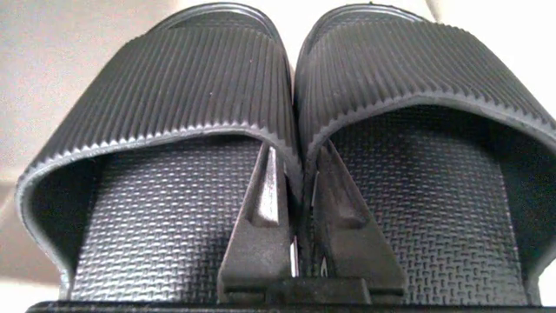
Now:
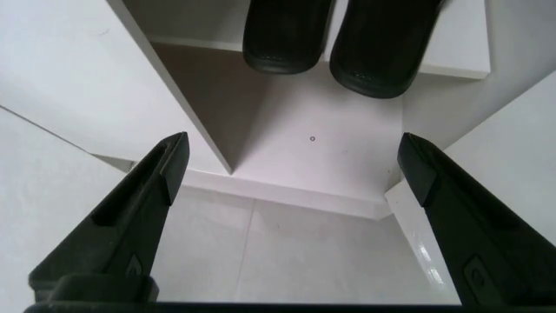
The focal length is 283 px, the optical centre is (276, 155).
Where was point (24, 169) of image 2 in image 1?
out of view
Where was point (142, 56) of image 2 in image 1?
out of view
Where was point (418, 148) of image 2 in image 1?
on the gripper
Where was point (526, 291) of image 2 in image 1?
on the gripper
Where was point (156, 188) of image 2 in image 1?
on the gripper
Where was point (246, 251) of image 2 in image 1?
out of view
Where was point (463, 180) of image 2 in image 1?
on the gripper
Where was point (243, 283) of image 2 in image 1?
out of view
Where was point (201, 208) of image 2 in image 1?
out of view
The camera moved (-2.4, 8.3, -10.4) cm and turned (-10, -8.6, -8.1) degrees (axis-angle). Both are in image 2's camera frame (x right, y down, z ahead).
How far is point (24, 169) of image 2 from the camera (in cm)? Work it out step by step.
Match in image 1: out of view, so can't triangulate
Estimated depth: about 67.3 cm
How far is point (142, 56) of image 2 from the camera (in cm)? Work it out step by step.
Match in image 1: out of view, so can't triangulate
Estimated depth: about 20.9 cm
